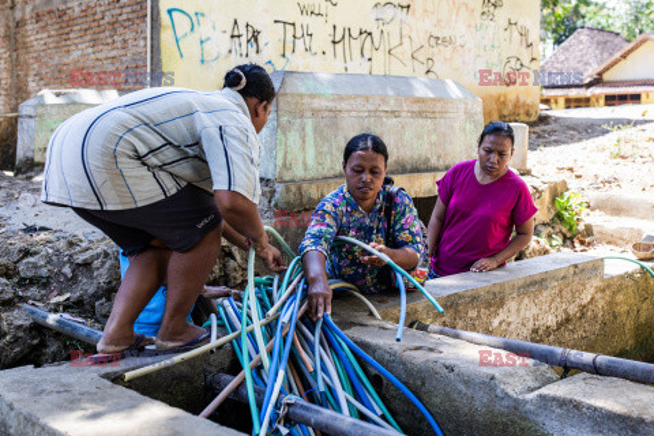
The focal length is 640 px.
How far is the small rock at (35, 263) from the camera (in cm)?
400.8
